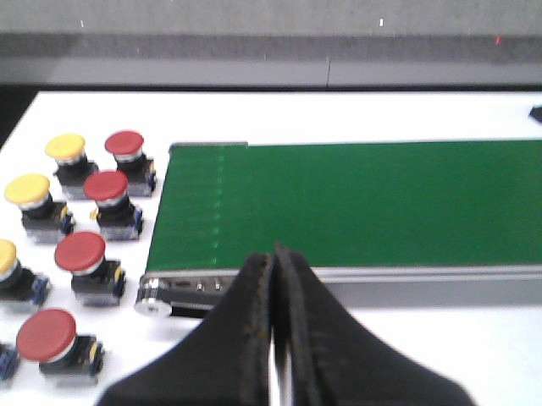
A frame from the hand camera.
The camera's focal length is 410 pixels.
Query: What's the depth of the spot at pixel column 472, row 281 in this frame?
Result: Somewhere near 37.5 cm.
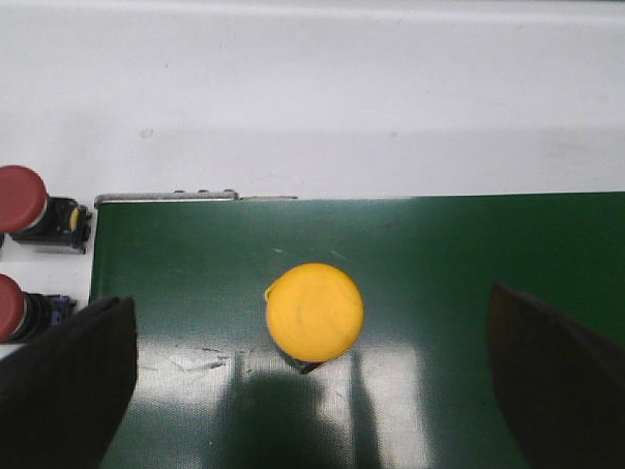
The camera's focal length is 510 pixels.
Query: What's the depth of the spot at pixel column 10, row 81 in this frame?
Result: Somewhere near 36.8 cm.
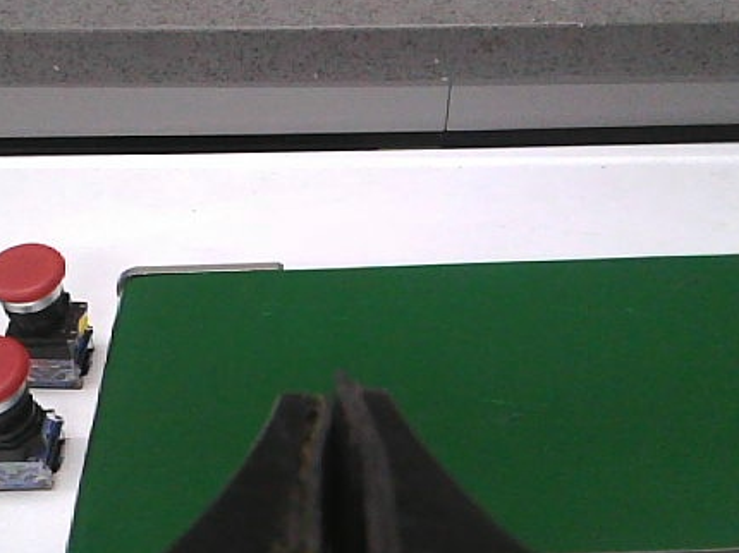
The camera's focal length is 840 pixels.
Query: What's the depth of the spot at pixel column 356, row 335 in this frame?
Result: Somewhere near 37.4 cm.
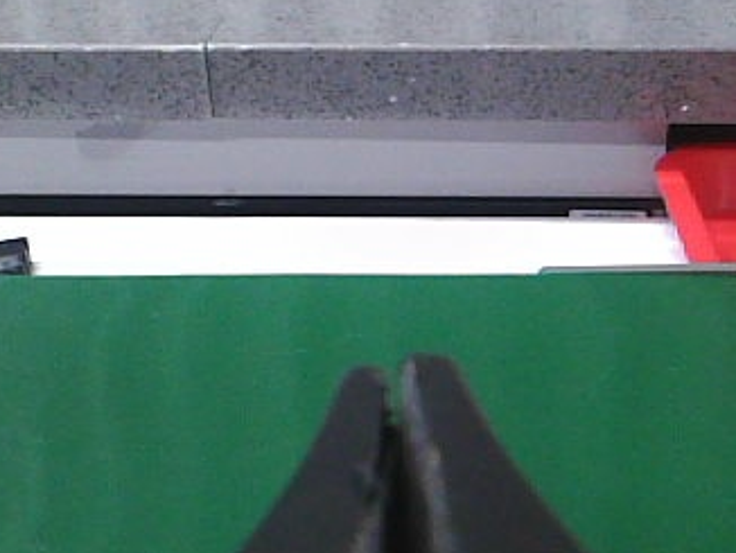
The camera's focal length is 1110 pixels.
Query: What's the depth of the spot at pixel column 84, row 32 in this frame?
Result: Somewhere near 54.5 cm.
